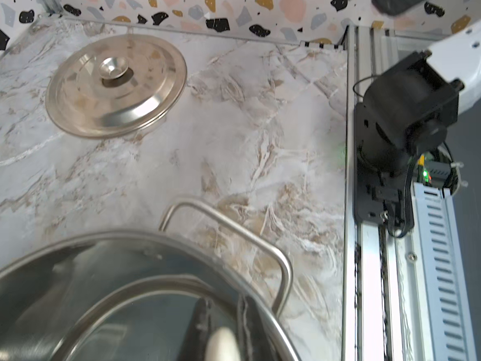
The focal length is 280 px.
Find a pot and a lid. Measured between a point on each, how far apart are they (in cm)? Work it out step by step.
Pot: at (77, 319), depth ≈ 28.8 cm
Lid: at (118, 82), depth ≈ 49.4 cm
Gap in the image plane ≈ 28.3 cm
Depth gap = 49.4 - 28.8 = 20.6 cm
Straight-line distance = sqrt(gap in the image plane^2 + depth gap^2) = sqrt(28.3^2 + 20.6^2) = 35.0 cm
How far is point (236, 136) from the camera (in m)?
0.446
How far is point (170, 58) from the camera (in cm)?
53.9
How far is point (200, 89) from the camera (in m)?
0.505
